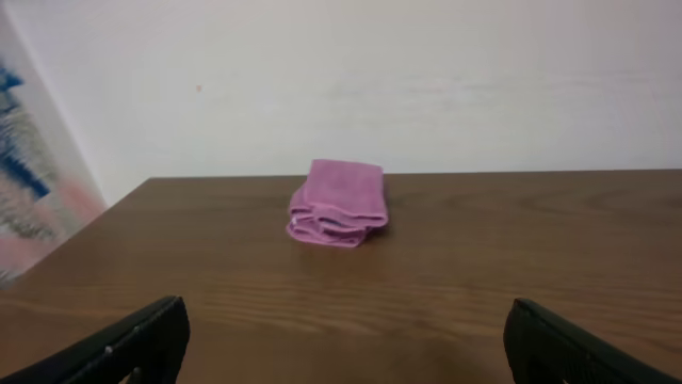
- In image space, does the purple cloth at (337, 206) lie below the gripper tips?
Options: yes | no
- no
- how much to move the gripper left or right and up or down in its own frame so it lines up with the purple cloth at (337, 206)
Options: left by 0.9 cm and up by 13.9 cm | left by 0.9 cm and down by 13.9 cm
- left by 0.9 cm and down by 13.9 cm
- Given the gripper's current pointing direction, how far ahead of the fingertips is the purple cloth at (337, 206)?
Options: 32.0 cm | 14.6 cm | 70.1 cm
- 32.0 cm
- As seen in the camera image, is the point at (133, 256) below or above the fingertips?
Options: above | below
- above
